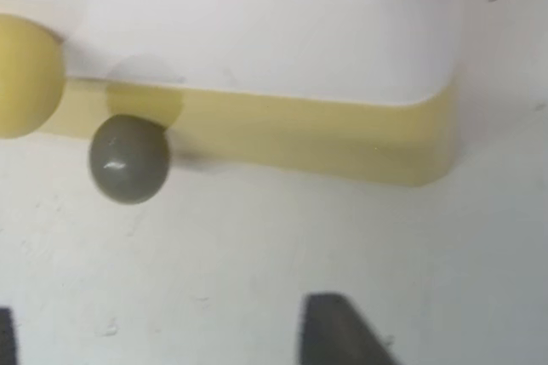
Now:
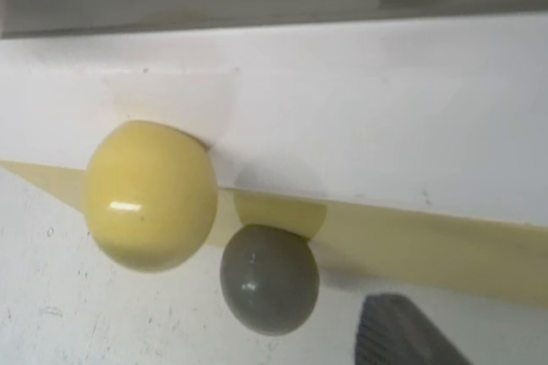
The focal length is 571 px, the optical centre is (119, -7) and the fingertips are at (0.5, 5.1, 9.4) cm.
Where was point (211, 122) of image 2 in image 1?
[61, 16]
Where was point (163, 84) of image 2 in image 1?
out of view
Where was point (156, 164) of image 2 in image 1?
[11, 48]
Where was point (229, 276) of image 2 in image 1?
[95, 158]
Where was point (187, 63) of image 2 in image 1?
out of view
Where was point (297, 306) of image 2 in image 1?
[150, 178]
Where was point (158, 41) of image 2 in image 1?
out of view
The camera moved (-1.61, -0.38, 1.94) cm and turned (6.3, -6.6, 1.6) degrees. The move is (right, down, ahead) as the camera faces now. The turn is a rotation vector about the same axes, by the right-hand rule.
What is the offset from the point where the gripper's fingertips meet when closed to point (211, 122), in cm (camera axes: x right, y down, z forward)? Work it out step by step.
In image 1: (61, 16)
Lens distortion: small
Corrected for the turn = (61, 16) rotated by (-6.3, 6.6, -1.6) degrees = (128, 80)
Disparity in x = 128 - 211 = -83 px
Pixels from centre = 128 - 119 = 9 px
Depth = (focal length × move right - pixels from centre × move ahead) / disparity = (571 × (-1.61) - 9 × 1.94) / (-83) = (-919.31 - 17.46) / (-83) = -936.77 / (-83) = 11.3 cm
Right of the camera ≈ 1.8 cm
Down from the camera ≈ 2.4 cm
Offset = (right, down, depth) - fingertips = (1.8, 2.4, 11.3) - (0.5, 5.1, 9.4) = (1.3, -2.7, 1.9) cm
Would closing now pinch that exact spot? no
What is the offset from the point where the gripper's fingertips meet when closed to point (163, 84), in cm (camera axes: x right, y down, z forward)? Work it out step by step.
In image 1: out of view, so can't triangulate
Depth by eye ≈ 10.6 cm
Right of the camera = (x - centre x) × depth / focal length = (163 - 119) × 10.6 / 571 = 0.8 cm
Down from the camera = (y - centre y) × depth / focal length = (84 - (-7)) × 10.6 / 571 = 1.7 cm
Offset = (right, down, depth) - fingertips = (0.8, 1.7, 10.6) - (0.5, 5.1, 9.4) = (0.3, -3.4, 1.2) cm
Would closing now pinch that exact spot? no
